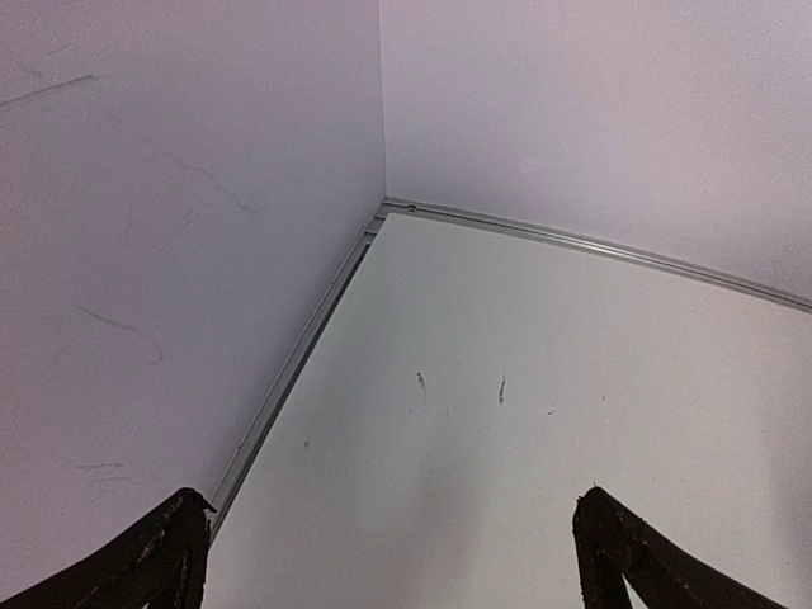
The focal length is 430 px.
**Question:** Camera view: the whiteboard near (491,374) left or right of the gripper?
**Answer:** right

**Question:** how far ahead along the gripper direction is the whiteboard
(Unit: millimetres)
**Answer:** 211

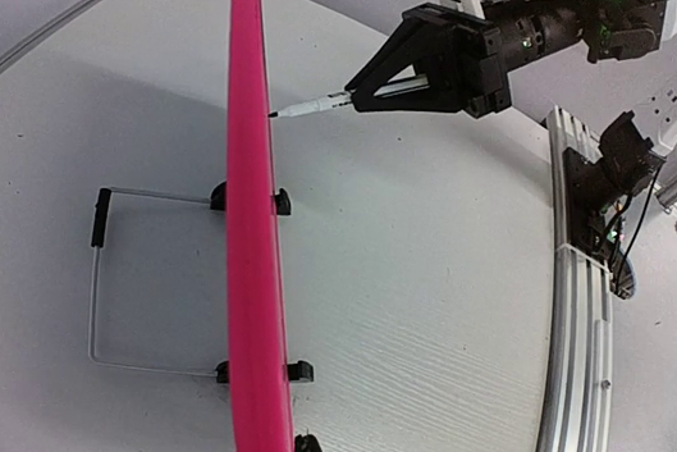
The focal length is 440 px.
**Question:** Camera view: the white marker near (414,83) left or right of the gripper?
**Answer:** right

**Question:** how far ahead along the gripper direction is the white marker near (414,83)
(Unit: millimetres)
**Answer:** 247

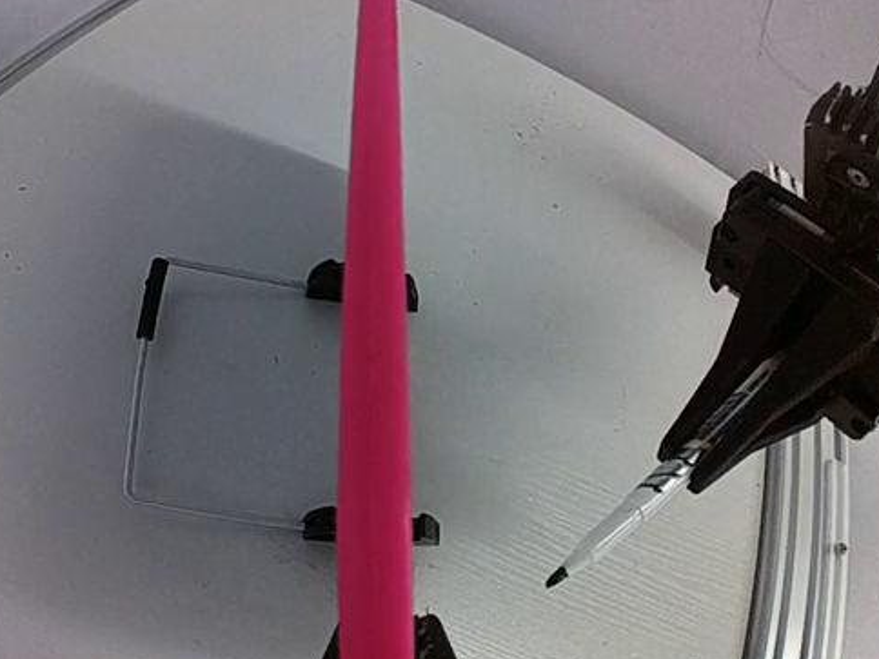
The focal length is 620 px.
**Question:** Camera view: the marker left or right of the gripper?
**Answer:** right

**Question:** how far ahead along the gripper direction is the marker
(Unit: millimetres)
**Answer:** 76

